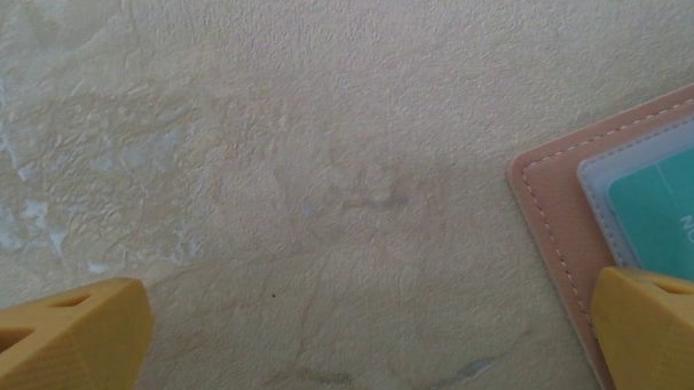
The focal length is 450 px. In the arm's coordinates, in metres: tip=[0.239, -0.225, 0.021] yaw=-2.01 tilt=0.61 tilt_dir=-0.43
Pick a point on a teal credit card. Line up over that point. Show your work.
Teal credit card: at (672, 206)
Going straight down, the gripper lands at: (365, 286)
Error right in the image ≈ 0.064 m
Error up in the image ≈ 0.018 m
Image right, in the arm's axes = (cos(yaw), sin(yaw)) = (cos(-2.01), sin(-2.01)) = (-0.425, -0.905)
Image up, in the arm's axes = (-sin(yaw), cos(yaw)) = (0.905, -0.425)
Move = error right * image right + error up * image up = 0.064 * (-0.425, -0.905) + 0.018 * (0.905, -0.425) = (-0.011, -0.066) m
Goal = tip + move = (0.239, -0.225) + (-0.011, -0.066) = (0.228, -0.291) m
Length of the move = sqrt((-0.011)^2 + (-0.066)^2) = 0.067 m
Lined up already (within 0.02 m)? 0.067 >= 0.02, so no
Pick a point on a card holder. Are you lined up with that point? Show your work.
Card holder: at (543, 175)
Going straight down, the gripper lands at: (365, 286)
Error right in the image ≈ 0.040 m
Error up in the image ≈ 0.025 m
Image right, in the arm's axes = (cos(yaw), sin(yaw)) = (cos(-2.01), sin(-2.01)) = (-0.425, -0.905)
Image up, in the arm's axes = (-sin(yaw), cos(yaw)) = (0.905, -0.425)
Move = error right * image right + error up * image up = 0.040 * (-0.425, -0.905) + 0.025 * (0.905, -0.425) = (0.006, -0.047) m
Goal = tip + move = (0.239, -0.225) + (0.006, -0.047) = (0.245, -0.272) m
Length of the move = sqrt(0.006^2 + (-0.047)^2) = 0.047 m
Lined up (within 0.02 m)? 0.047 >= 0.02, so no
